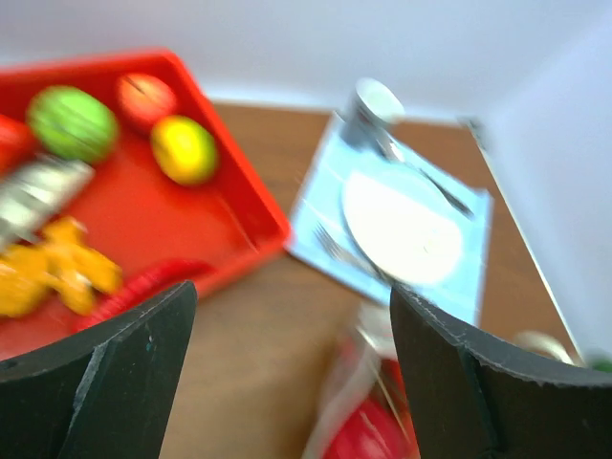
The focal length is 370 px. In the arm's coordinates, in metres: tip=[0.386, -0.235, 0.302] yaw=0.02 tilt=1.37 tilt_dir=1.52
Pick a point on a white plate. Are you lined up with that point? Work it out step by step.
White plate: pixel (411, 241)
Spot straight below the gripper: (201, 384)
Gap right in the picture ≈ 0.278 m
Gap up in the picture ≈ 0.214 m
Picture right, in the arm's axes = (cos(yaw), sin(yaw)) = (cos(0.02), sin(0.02)) = (1.000, 0.020)
Picture up, in the arm's axes = (-sin(yaw), cos(yaw)) = (-0.020, 1.000)
Move = gap right × picture right + gap up × picture up = 0.278 × (1.000, 0.020) + 0.214 × (-0.020, 1.000) = (0.274, 0.220) m
Goal = tip + move = (0.386, -0.235) + (0.274, 0.220) = (0.660, -0.015) m
Distance to move = √(0.274² + 0.220²) = 0.351 m
Lined up (within 0.02 m)? 0.351 ≥ 0.02, so no
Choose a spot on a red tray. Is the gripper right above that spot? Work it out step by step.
Red tray: pixel (143, 219)
Spot straight below the gripper: (201, 384)
Gap right in the picture ≈ -0.091 m
Gap up in the picture ≈ 0.172 m
Picture right, in the arm's axes = (cos(yaw), sin(yaw)) = (cos(0.02), sin(0.02)) = (1.000, 0.020)
Picture up, in the arm's axes = (-sin(yaw), cos(yaw)) = (-0.020, 1.000)
Move = gap right × picture right + gap up × picture up = -0.091 × (1.000, 0.020) + 0.172 × (-0.020, 1.000) = (-0.094, 0.170) m
Goal = tip + move = (0.386, -0.235) + (-0.094, 0.170) = (0.292, -0.065) m
Distance to move = √((-0.094)² + 0.170²) = 0.194 m
Lined up (within 0.02 m)? 0.194 ≥ 0.02, so no
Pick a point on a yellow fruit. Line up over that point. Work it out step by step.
Yellow fruit: pixel (184, 147)
Spot straight below the gripper: (201, 384)
Gap right in the picture ≈ -0.062 m
Gap up in the picture ≈ 0.234 m
Picture right, in the arm's axes = (cos(yaw), sin(yaw)) = (cos(0.02), sin(0.02)) = (1.000, 0.020)
Picture up, in the arm's axes = (-sin(yaw), cos(yaw)) = (-0.020, 1.000)
Move = gap right × picture right + gap up × picture up = -0.062 × (1.000, 0.020) + 0.234 × (-0.020, 1.000) = (-0.067, 0.233) m
Goal = tip + move = (0.386, -0.235) + (-0.067, 0.233) = (0.319, -0.002) m
Distance to move = √((-0.067)² + 0.233²) = 0.242 m
Already lined up (within 0.02 m)? 0.242 ≥ 0.02, so no
